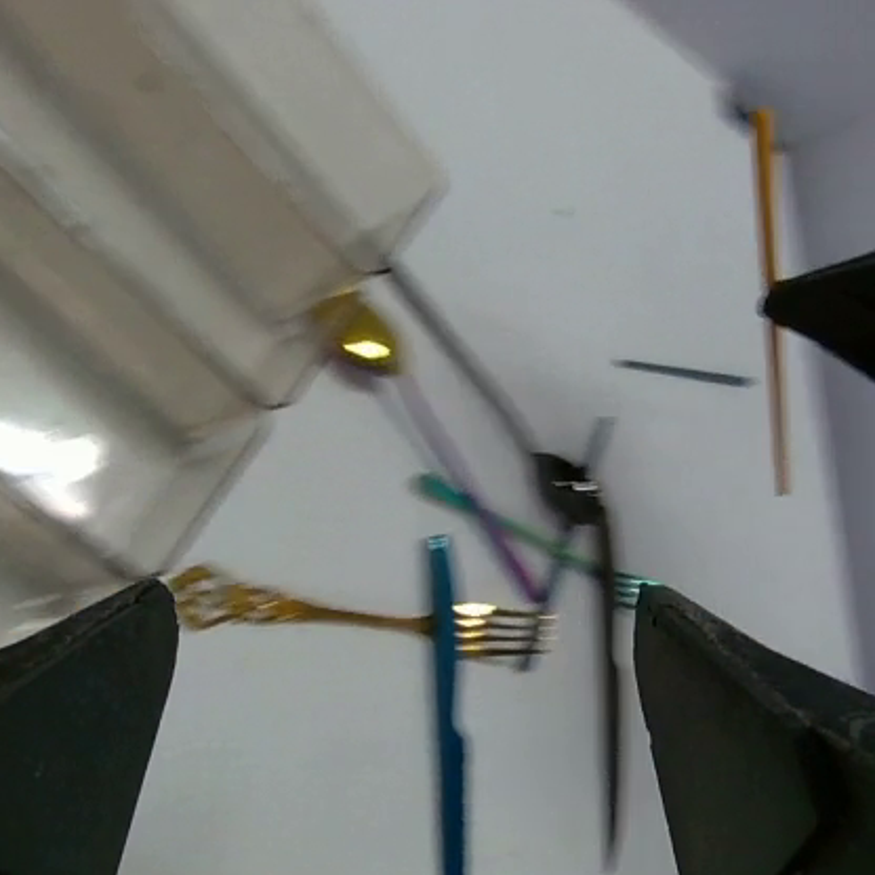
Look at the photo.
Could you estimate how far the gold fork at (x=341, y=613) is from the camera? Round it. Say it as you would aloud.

Fifteen inches

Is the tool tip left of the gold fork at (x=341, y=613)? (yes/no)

No

